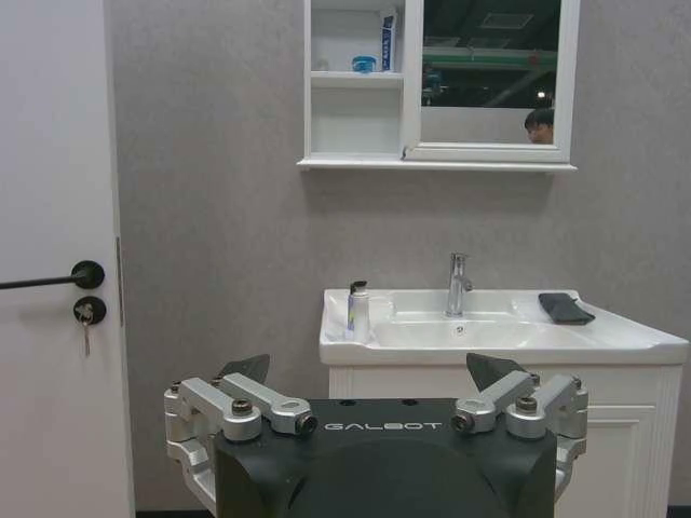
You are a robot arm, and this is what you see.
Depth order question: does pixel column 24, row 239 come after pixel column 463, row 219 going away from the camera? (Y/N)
N.
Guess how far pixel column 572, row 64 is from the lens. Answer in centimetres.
The depth is 117 cm.
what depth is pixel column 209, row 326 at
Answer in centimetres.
Pixel column 209, row 326 sits about 133 cm away.
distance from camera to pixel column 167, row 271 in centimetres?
Estimated at 131 cm.
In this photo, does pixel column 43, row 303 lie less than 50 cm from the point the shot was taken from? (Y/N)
N.
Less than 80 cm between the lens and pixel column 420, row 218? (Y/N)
N.
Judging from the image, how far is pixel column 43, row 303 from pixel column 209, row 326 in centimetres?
Just about 60 cm.
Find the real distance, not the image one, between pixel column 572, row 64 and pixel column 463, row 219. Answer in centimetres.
Around 51 cm.
